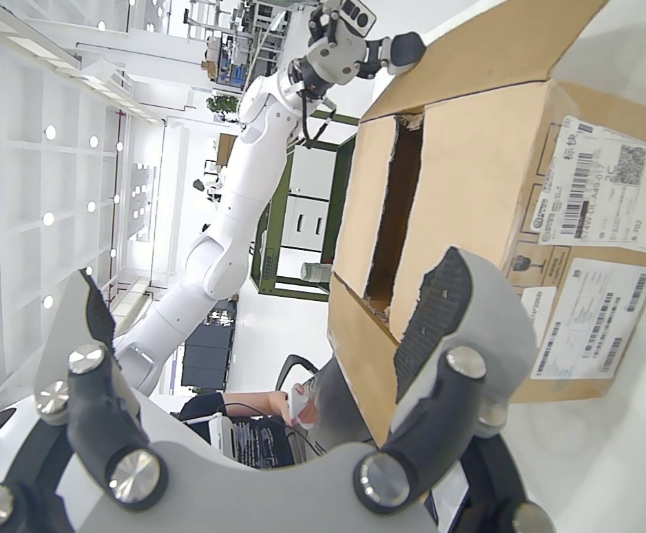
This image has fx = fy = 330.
the spot at (45, 226) depth - 4.7 meters
distance from camera to the box near (463, 177) - 0.3 meters
camera-to-spot at (403, 19) distance - 2.0 meters
sensor-to-spot at (267, 444) distance - 0.9 meters
farther of the spot at (89, 49) and the spot at (421, 408) - The spot at (89, 49)
sensor-to-spot at (195, 200) distance - 6.6 meters
